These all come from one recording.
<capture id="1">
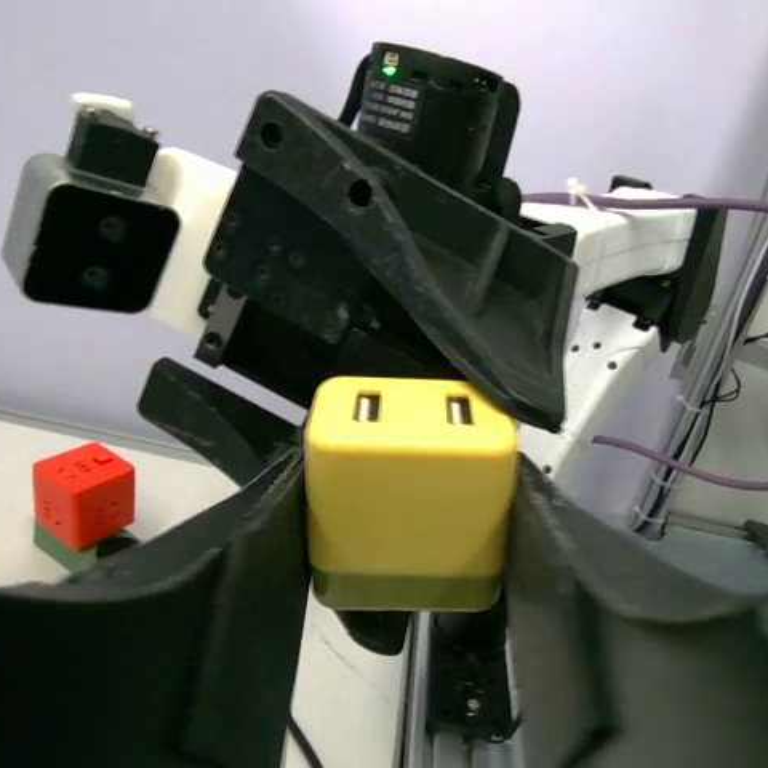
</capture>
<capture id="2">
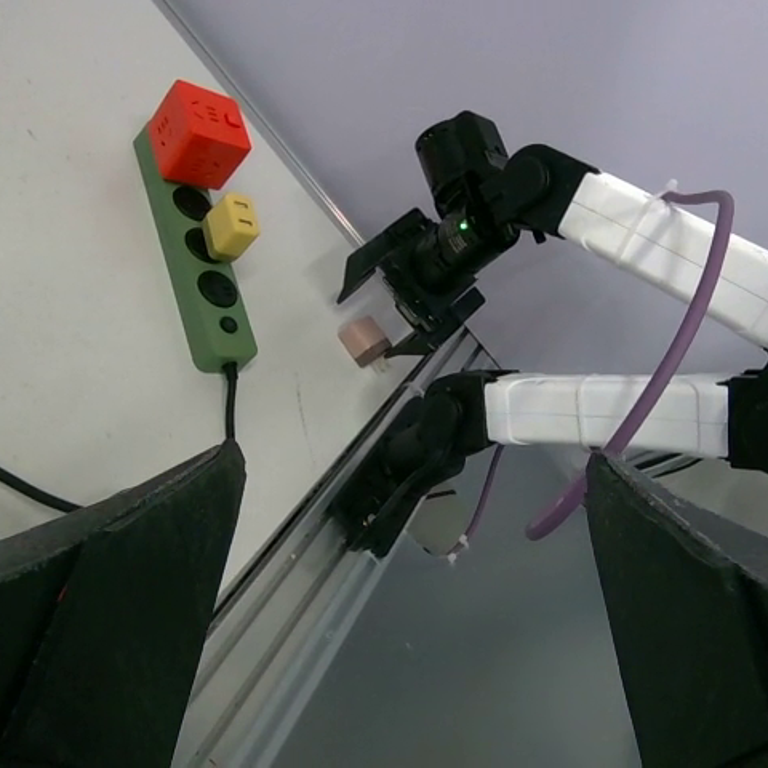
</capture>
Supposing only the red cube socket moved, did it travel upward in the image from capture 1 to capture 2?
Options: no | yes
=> yes
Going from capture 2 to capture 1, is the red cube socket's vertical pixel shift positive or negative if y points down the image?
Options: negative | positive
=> positive
